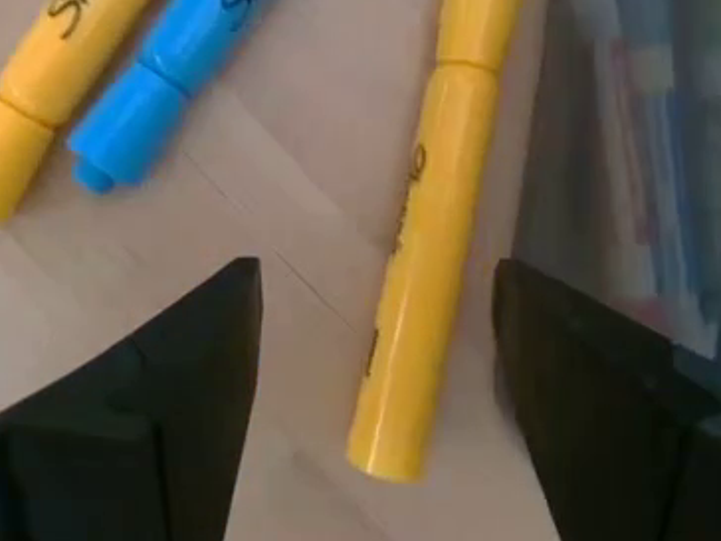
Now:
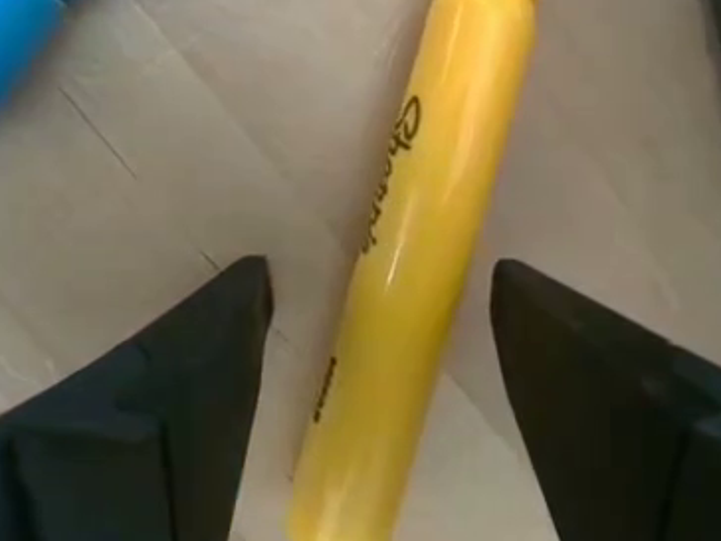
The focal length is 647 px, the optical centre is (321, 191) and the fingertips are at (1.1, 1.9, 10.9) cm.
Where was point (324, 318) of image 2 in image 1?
[368, 302]
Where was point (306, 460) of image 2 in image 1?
[361, 403]
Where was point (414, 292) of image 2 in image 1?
[430, 281]
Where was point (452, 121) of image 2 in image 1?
[446, 160]
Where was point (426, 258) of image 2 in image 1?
[436, 257]
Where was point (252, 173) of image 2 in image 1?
[313, 203]
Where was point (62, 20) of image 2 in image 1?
[187, 110]
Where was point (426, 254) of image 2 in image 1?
[436, 254]
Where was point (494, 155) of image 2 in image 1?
[474, 183]
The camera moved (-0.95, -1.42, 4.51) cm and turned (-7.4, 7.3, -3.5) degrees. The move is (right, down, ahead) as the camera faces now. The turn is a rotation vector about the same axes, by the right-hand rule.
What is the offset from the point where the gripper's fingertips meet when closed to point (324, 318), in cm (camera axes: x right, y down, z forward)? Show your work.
Match in image 1: (368, 302)
Lens distortion: small
With the camera's turn undone = (368, 302) rotated by (7.4, -7.3, 3.5) degrees = (281, 217)
Shift in y = 217 - 318 = -101 px
Pixels from centre = 217 - 191 = 26 px
Depth = (focal length × move down - pixels from centre × move ahead) / shift = (647 × (-1.42) - 26 × 4.51) / (-101) = (-918.74 - 117.26) / (-101) = -1036 / (-101) = 10.3 cm
Right of the camera = (x - centre x) × depth / focal length = (324 - 321) × 10.3 / 647 = 0.0 cm
Down from the camera = (y - centre y) × depth / focal length = (318 - 191) × 10.3 / 647 = 2.0 cm
Offset = (right, down, depth) - fingertips = (0.0, 2.0, 10.3) - (1.1, 1.9, 10.9) = (-1.1, 0.1, -0.6) cm
Is that point where the fingertips would close? yes
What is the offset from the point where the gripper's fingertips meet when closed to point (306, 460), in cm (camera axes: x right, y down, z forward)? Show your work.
Match in image 1: (361, 403)
Lens distortion: small
With the camera's turn undone = (361, 403) rotated by (7.4, -7.3, 3.5) degrees = (268, 313)
Shift in y = 313 - 460 = -147 px
Pixels from centre = 313 - 191 = 122 px
Depth = (focal length × move down - pixels from centre × move ahead) / shift = (647 × (-1.42) - 122 × 4.51) / (-147) = (-918.74 - 550.22) / (-147) = -1468.96 / (-147) = 10.0 cm
Right of the camera = (x - centre x) × depth / focal length = (306 - 321) × 10.0 / 647 = -0.2 cm
Down from the camera = (y - centre y) × depth / focal length = (460 - 191) × 10.0 / 647 = 4.2 cm
Offset = (right, down, depth) - fingertips = (-0.2, 4.2, 10.0) - (1.1, 1.9, 10.9) = (-1.3, 2.3, -0.9) cm
Is that point where the fingertips would close? no
